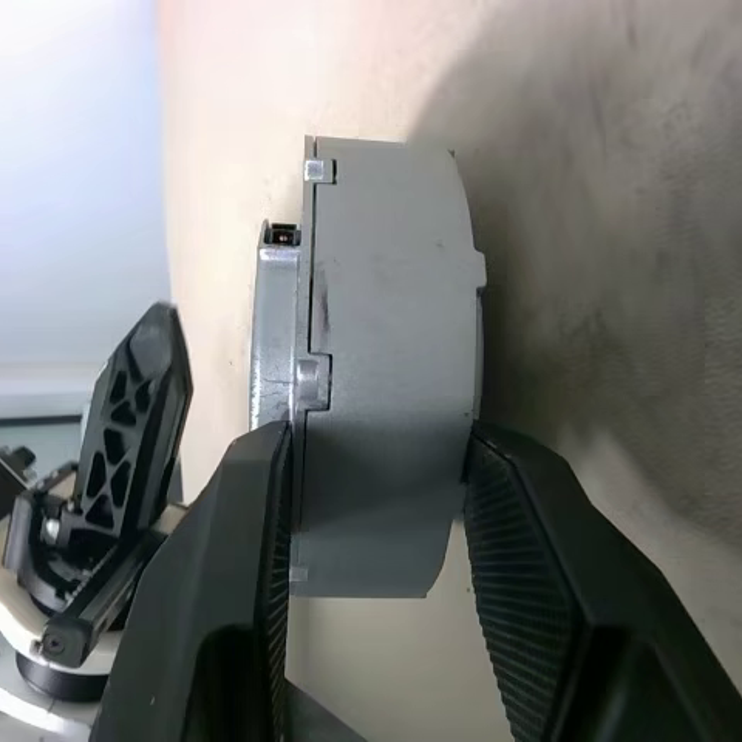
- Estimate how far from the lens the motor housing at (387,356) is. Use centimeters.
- 8.5 cm
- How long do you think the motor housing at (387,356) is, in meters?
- 0.075 m
